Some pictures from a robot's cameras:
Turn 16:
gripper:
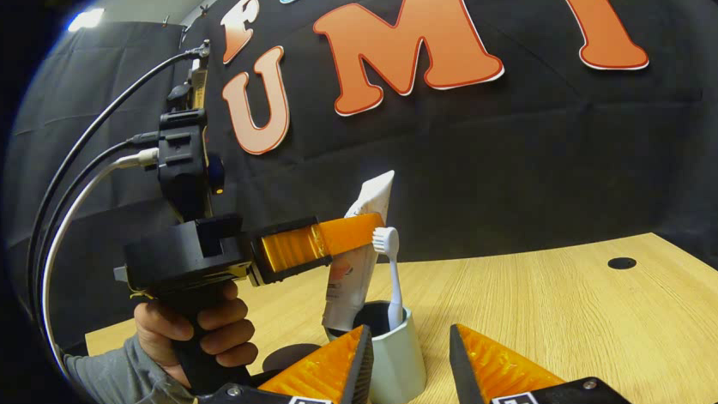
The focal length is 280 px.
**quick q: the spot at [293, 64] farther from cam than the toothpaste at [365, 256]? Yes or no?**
yes

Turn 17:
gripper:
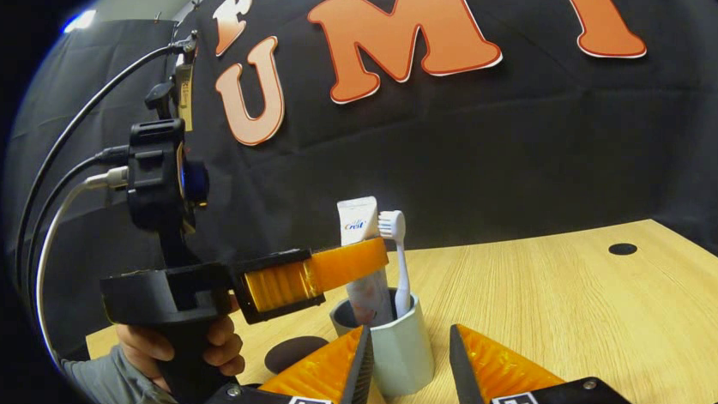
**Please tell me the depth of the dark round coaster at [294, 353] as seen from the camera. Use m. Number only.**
0.284

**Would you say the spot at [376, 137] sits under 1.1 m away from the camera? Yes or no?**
yes

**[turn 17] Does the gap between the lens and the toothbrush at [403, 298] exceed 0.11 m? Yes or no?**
yes

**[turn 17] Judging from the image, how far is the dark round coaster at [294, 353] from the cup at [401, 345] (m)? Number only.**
0.189

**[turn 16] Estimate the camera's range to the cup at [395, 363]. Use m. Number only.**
0.166

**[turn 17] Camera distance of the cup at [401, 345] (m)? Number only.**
0.166

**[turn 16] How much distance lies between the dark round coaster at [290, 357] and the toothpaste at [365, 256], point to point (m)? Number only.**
0.224

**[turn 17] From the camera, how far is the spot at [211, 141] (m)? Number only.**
0.832

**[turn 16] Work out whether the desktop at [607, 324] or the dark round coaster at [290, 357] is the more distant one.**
dark round coaster

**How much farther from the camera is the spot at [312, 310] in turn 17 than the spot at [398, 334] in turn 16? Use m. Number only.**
0.230

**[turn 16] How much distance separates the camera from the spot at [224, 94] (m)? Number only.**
0.775

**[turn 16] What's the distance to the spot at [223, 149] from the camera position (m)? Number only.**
0.850

